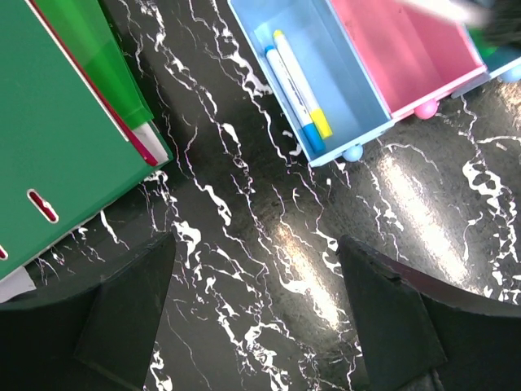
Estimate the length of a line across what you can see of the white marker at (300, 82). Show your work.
True size ≈ 12.2 cm
Edges: (275, 31), (327, 136)
Size in pixels = sqrt((327 - 275)^2 + (136 - 31)^2) = 117 px
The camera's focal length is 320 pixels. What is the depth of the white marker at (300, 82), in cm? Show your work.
Depth = focal length * true size / size in pixels = 320 * 12.2 / 117 = 33.4 cm
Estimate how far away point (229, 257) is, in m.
0.37
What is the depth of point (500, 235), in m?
0.31
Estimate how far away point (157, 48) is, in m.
0.37
